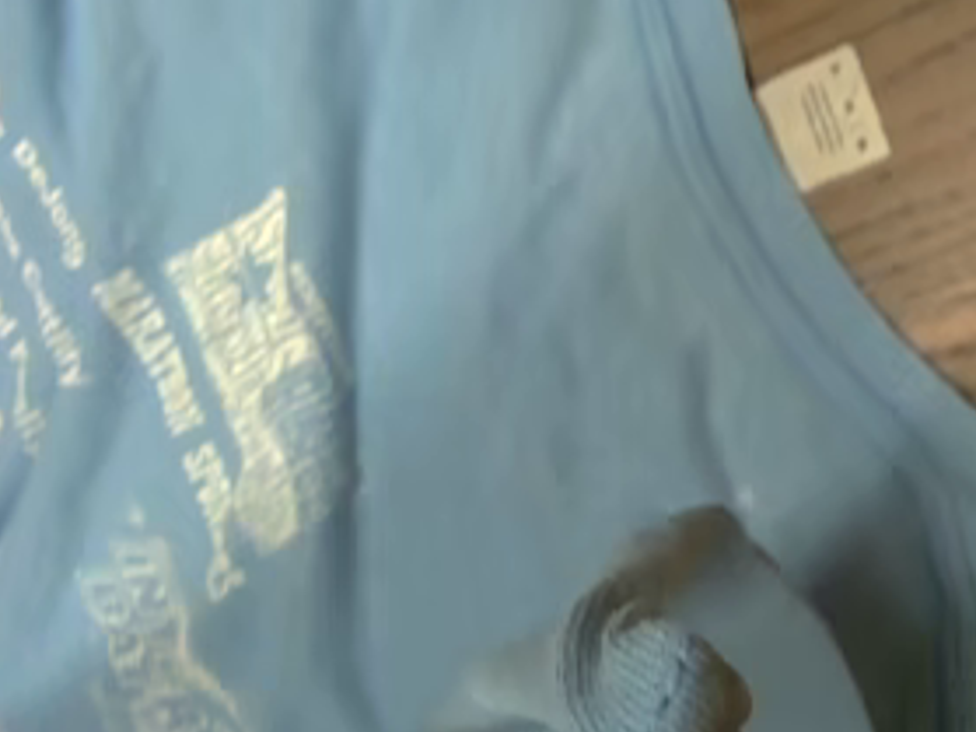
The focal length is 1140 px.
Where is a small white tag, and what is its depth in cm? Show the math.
Location: (820, 106)
Edge pixels: (801, 64), (848, 173)
Size in pixels = √((848 − 801)² + (173 − 64)²) = 119 px
Real size ≈ 2.6 cm
Depth = focal length × real size / size in pixels = 1140 × 2.6 / 119 = 24.9 cm
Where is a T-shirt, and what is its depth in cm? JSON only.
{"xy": [197, 274], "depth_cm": 31.8}
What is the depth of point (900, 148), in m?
0.24
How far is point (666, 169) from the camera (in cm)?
26.3
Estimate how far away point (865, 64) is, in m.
0.24
